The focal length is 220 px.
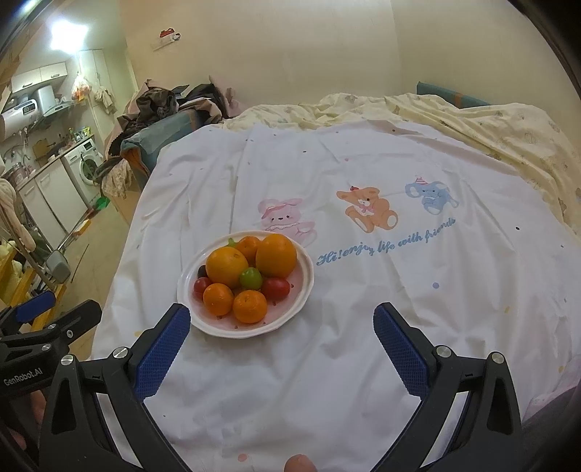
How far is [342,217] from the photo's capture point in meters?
0.38

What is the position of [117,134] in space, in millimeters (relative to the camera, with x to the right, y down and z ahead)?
(-656, -425, 636)

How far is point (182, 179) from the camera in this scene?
54.5cm

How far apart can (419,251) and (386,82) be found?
66.73 inches

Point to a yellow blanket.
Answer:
(490,131)

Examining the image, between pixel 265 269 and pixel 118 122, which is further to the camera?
pixel 118 122

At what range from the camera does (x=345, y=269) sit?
304 mm

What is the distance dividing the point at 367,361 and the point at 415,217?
27.4 cm

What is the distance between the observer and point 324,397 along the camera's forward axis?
17.7 cm

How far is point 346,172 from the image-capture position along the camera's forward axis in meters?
0.50

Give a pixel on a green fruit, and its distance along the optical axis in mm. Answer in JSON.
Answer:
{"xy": [251, 278], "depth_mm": 287}

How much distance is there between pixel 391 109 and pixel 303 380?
1240mm

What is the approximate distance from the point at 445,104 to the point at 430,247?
1.03m

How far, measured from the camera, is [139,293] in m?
0.30

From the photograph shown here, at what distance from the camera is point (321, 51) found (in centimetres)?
115.5

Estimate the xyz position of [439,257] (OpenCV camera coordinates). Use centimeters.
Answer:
(24.1, 2.5, 28.0)

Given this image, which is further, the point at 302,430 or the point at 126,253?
the point at 126,253

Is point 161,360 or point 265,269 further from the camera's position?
point 265,269

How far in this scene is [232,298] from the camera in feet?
0.91

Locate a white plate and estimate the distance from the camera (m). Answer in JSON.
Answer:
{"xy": [301, 301], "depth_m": 0.267}

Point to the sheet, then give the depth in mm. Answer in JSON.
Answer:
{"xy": [381, 290], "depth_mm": 273}
